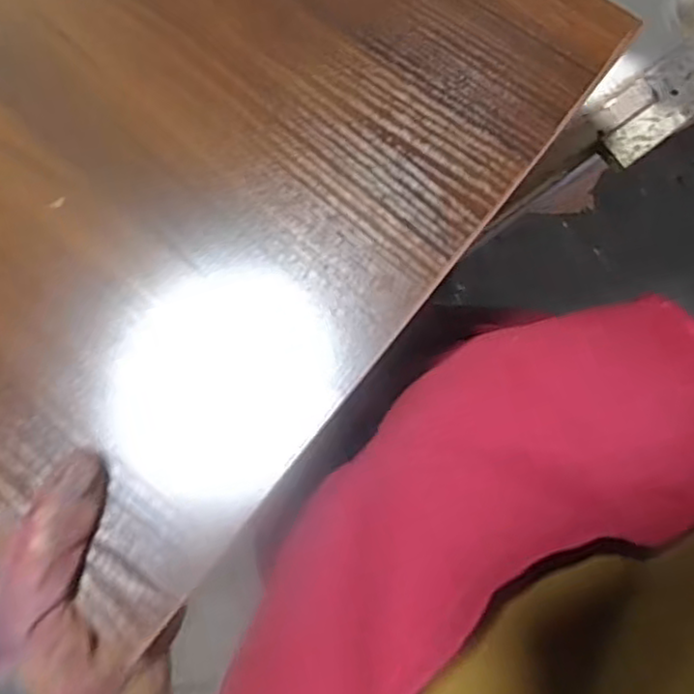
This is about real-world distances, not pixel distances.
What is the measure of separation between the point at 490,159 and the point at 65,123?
21.0 cm

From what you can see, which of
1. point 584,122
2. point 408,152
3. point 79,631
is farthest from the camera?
point 584,122

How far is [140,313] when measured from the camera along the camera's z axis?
1.008 feet

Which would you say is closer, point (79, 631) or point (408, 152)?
point (79, 631)

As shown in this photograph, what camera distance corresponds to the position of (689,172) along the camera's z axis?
1.445 m

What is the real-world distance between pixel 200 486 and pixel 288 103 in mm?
178

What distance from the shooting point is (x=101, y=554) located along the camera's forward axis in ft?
0.966

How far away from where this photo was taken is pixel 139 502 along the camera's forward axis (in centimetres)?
29.6

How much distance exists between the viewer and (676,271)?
1.535 m

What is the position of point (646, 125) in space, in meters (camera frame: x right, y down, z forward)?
(0.236, -0.177, 0.507)

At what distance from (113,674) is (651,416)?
218 mm

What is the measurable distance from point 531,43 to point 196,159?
18.5 cm

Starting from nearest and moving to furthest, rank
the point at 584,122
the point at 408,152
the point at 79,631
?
the point at 79,631 < the point at 408,152 < the point at 584,122

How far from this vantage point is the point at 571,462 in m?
0.231

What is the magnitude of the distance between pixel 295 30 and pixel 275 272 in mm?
131

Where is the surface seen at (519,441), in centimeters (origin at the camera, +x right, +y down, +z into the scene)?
(5.9, 2.8, 24.8)

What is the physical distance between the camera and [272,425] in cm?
30.4

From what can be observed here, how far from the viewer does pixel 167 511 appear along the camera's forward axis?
297 millimetres

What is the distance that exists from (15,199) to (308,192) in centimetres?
13.7

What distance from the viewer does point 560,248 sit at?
144.6 centimetres

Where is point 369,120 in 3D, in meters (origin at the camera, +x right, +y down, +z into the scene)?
(0.012, -0.115, 0.322)
